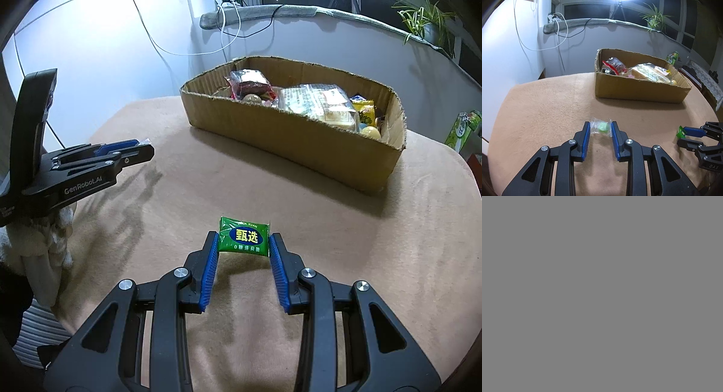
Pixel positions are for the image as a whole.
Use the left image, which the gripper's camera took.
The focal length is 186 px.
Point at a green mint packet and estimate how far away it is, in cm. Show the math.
Pixel: (245, 237)
Edges: (242, 253), (245, 222)
Span in pixels = √((245 − 242)² + (253 − 222)²) = 31 px
True span ≈ 2.1 cm
Distance from the camera = focal length × true span ÷ span in pixels = 186 × 2.1 ÷ 31 = 12.6 cm
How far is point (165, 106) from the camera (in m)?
0.319
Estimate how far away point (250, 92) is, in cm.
24.6
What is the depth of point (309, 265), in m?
0.125
